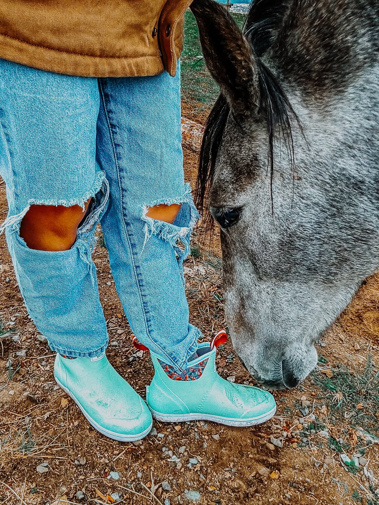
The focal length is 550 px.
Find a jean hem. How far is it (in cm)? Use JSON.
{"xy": [78, 352], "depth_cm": 111.3}
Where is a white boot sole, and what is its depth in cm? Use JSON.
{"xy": [212, 418], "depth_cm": 118.6}
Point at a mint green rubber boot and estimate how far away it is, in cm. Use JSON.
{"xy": [206, 395], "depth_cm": 117.1}
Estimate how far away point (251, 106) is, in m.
0.926
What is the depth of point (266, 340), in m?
1.105
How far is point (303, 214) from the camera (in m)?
0.963
